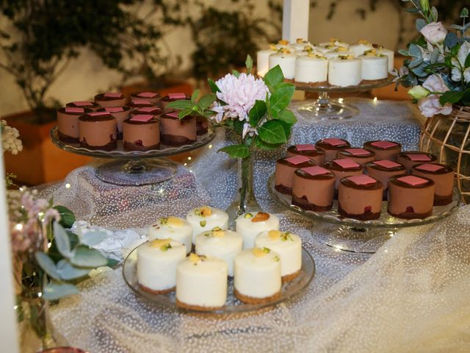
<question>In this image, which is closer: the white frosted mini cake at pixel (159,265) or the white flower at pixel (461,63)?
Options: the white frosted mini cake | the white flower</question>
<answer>the white frosted mini cake</answer>
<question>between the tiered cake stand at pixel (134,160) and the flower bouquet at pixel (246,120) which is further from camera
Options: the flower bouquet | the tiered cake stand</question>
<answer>the tiered cake stand</answer>
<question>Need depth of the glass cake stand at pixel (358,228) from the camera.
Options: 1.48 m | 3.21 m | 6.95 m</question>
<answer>1.48 m</answer>
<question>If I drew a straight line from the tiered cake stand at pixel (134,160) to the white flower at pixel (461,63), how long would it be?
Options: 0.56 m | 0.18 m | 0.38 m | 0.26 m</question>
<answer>0.56 m</answer>
